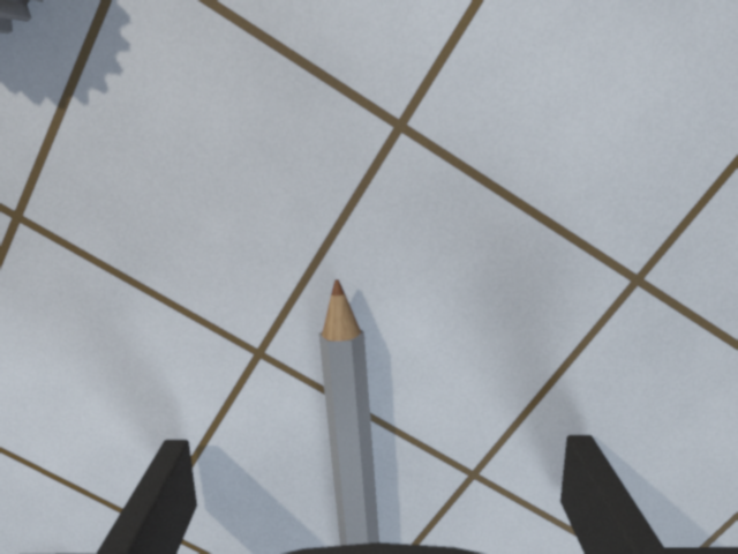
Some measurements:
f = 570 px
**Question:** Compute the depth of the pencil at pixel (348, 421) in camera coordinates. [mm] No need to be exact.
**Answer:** approx. 120 mm

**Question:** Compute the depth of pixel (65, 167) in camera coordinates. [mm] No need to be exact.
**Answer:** approx. 115 mm

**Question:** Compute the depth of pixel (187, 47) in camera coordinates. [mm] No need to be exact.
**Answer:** approx. 106 mm

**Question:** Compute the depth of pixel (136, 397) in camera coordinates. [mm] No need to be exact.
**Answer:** approx. 132 mm

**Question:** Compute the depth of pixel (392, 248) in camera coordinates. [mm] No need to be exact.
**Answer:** approx. 117 mm

